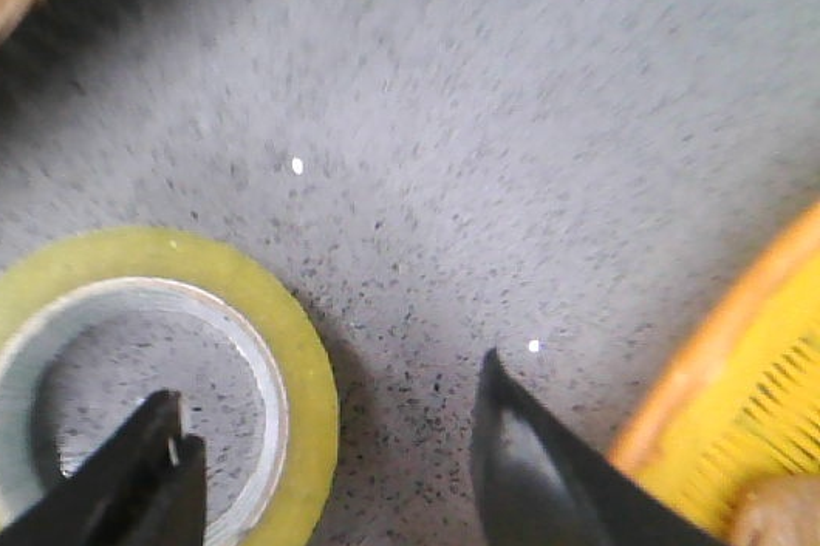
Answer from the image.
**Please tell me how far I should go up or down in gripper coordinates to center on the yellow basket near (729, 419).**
Move 84 mm down.

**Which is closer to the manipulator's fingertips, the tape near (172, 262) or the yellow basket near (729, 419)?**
The tape is nearer.

